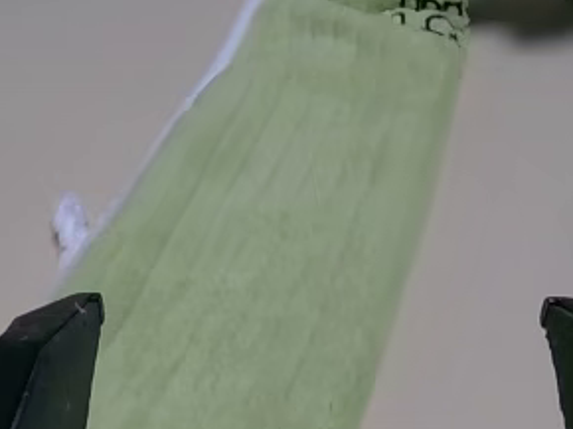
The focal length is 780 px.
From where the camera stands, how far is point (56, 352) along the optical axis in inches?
3.97

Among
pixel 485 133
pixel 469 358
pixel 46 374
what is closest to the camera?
pixel 46 374

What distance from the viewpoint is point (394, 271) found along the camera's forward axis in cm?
27.4

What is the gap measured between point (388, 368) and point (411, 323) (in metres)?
0.020

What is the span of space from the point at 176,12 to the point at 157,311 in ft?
0.741

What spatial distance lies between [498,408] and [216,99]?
0.653ft

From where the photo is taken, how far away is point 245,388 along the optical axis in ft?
0.778

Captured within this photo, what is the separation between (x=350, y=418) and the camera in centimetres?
23.0

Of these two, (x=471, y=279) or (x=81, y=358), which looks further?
(x=471, y=279)

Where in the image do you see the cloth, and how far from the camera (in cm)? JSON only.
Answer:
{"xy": [289, 257], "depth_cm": 28.0}

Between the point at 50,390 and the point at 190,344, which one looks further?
the point at 190,344

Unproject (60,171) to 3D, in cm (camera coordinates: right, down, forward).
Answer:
(-9.7, -1.9, 33.4)

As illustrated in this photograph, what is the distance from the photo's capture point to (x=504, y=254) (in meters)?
0.279

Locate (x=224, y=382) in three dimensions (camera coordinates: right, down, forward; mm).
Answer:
(-19, 52, 239)

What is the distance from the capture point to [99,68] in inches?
15.69

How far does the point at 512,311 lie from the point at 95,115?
0.210 m

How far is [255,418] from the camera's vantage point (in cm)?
22.9

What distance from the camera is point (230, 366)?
0.799 ft
